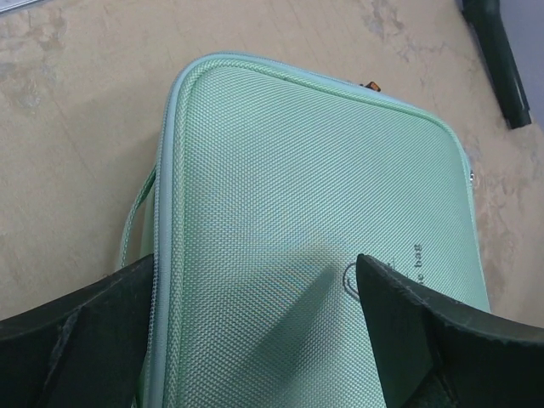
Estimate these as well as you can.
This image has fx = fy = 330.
What distance separates the spot at pixel (524, 49) from the camera?
Depth: 52.5 cm.
What's the depth to the spot at pixel (356, 218)?
The depth is 17.5 cm.
The spot at pixel (530, 308) or the spot at pixel (509, 126), farther from camera?
It would be the spot at pixel (509, 126).
Distance from the spot at pixel (524, 49) to the spot at pixel (461, 328)?
Looks like 64.1 cm.
Give me the direct distance from the spot at pixel (318, 209) to the spot at pixel (307, 169).
Close to 2.1 cm.
What is the direct line distance between the spot at pixel (530, 308) and the spot at pixel (356, 218)?
About 39.0 cm, straight-line.
